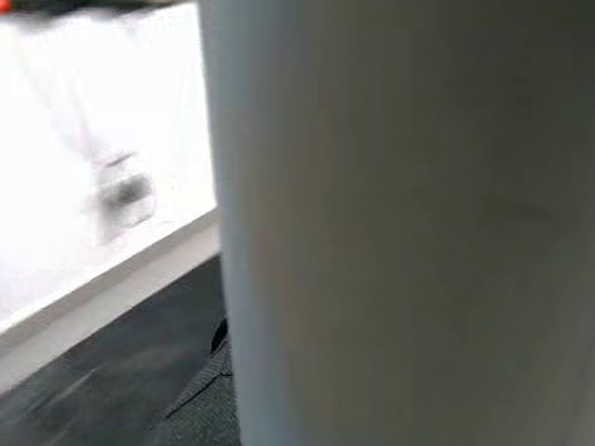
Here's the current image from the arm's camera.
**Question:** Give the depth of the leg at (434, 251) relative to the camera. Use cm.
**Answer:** 4.2cm.

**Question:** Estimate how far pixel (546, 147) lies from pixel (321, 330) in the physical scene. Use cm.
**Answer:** 2.6cm.

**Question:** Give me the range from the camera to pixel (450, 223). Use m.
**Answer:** 0.040m.

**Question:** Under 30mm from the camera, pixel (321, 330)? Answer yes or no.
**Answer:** No.

